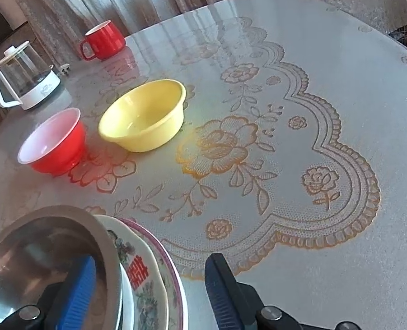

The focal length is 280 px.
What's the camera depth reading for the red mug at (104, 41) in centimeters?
63.4 centimeters.
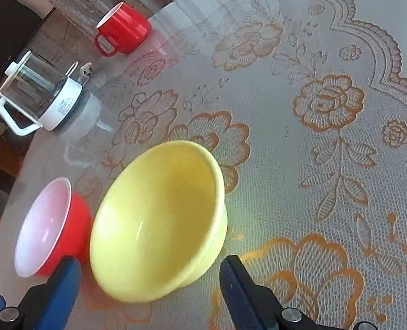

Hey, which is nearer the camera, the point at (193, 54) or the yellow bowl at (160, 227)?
The yellow bowl at (160, 227).
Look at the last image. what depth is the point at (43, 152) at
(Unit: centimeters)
54.6 centimeters.
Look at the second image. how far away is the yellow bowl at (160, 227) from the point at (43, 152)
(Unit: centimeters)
47.0 centimeters.
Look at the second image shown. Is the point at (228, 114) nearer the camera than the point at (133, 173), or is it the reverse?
The point at (133, 173).
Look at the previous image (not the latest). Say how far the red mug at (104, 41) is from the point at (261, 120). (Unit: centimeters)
53.0 centimeters.
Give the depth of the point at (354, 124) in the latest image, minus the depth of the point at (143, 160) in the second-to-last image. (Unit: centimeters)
-15.0 centimeters.
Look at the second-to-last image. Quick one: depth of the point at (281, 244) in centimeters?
19.8 centimeters.
